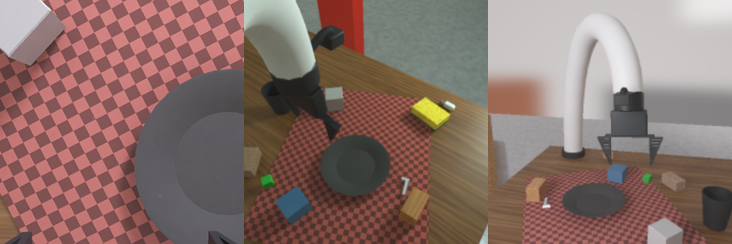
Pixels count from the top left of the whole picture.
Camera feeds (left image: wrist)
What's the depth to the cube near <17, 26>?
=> 8.8 inches
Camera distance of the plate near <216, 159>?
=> 10.3 inches
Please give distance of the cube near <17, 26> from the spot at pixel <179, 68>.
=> 5.4 inches
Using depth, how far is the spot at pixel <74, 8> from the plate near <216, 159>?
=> 7.2 inches
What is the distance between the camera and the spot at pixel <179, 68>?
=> 10.4 inches
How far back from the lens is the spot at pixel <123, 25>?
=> 10.5 inches
